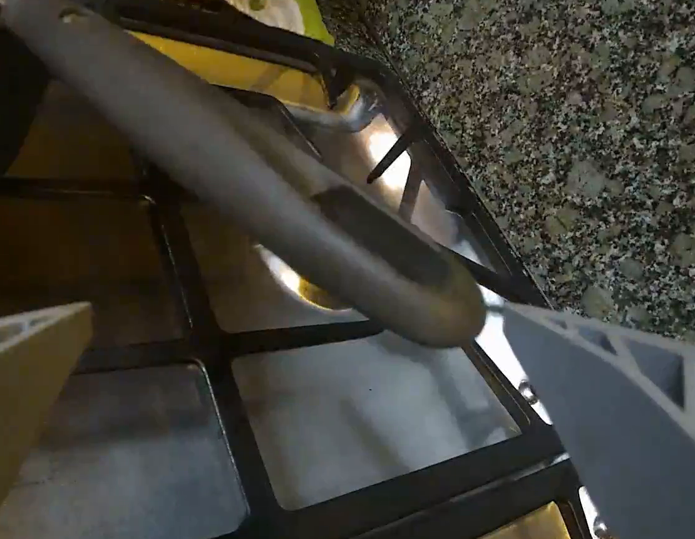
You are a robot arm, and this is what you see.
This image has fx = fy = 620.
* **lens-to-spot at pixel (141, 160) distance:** 27.2 centimetres
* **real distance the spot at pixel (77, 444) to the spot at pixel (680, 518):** 17.6 centimetres
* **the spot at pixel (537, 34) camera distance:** 44.4 centimetres
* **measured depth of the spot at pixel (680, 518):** 7.6 centimetres
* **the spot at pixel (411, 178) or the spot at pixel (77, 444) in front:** the spot at pixel (77, 444)
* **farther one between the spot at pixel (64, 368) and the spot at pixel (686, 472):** the spot at pixel (64, 368)
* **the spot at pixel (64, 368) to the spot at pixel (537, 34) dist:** 43.9 centimetres
